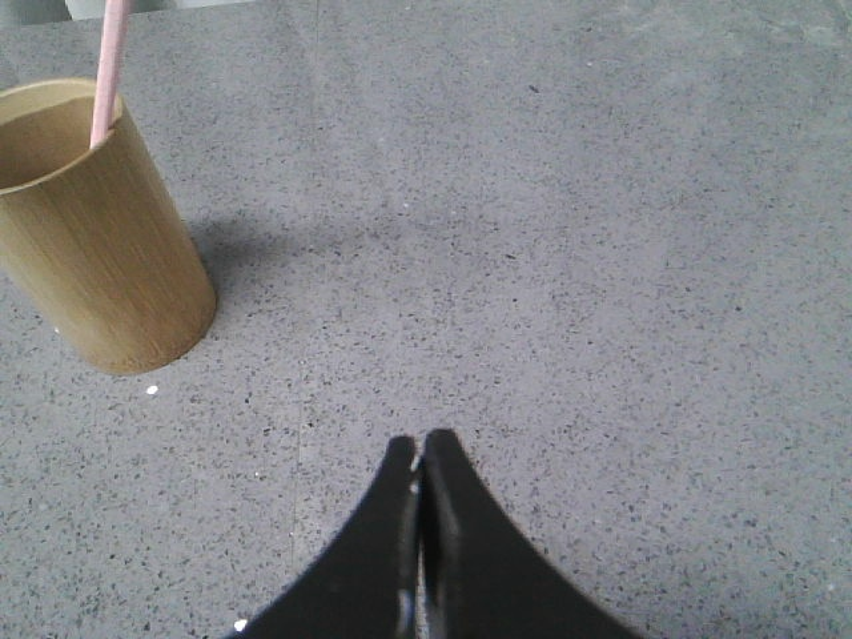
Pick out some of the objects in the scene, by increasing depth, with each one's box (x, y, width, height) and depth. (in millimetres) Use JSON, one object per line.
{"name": "pink stick", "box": [91, 0, 39, 148], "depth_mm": 243}
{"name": "bamboo cup", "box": [0, 79, 216, 295], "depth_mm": 282}

